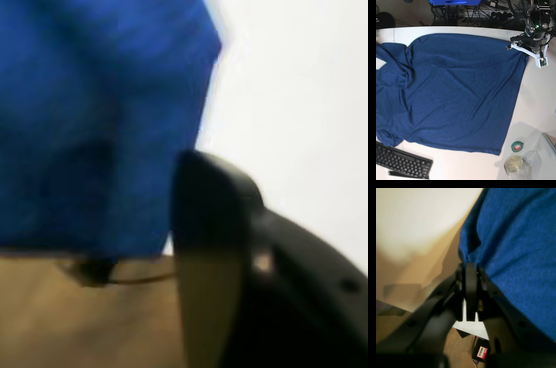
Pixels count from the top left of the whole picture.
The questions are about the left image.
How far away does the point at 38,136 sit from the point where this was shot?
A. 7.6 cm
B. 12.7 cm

B

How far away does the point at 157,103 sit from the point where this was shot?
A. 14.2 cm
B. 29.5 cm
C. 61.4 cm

A

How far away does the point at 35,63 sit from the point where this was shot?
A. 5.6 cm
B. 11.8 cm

B

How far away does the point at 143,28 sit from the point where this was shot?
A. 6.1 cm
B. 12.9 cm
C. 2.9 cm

B

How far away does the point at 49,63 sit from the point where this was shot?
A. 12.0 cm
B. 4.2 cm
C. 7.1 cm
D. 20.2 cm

A

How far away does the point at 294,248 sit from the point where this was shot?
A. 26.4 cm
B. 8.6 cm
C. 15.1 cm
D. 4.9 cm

B

